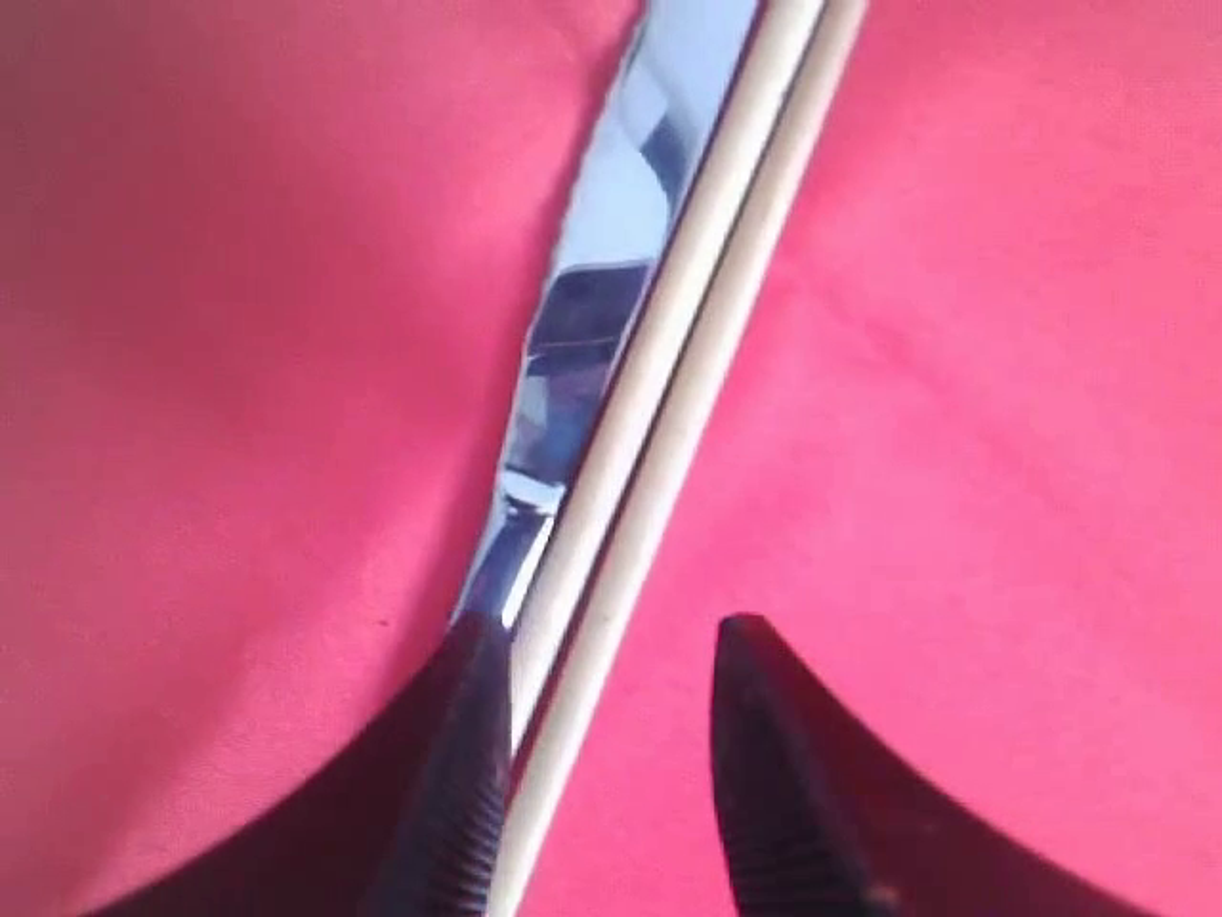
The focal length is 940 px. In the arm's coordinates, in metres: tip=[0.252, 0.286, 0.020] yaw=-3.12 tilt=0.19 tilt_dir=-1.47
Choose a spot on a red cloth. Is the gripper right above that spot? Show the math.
Red cloth: at (281, 211)
Spot straight below the gripper: (616, 604)
Error right in the image ~ -0.053 m
Error up in the image ~ 0.060 m
Image right, in the arm's axes = (cos(yaw), sin(yaw)) = (cos(-3.12), sin(-3.12)) = (-1.000, -0.022)
Image up, in the arm's axes = (-sin(yaw), cos(yaw)) = (0.022, -1.000)
Move = error right * image right + error up * image up = -0.053 * (-1.000, -0.022) + 0.060 * (0.022, -1.000) = (0.054, -0.059) m
Target = tip + move = (0.252, 0.286) + (0.054, -0.059) = (0.306, 0.227) m
Distance to move = sqrt(0.054**2 + (-0.059)**2) = 0.080 m
Lined up (within 0.02 m)? 0.080 >= 0.02, so no
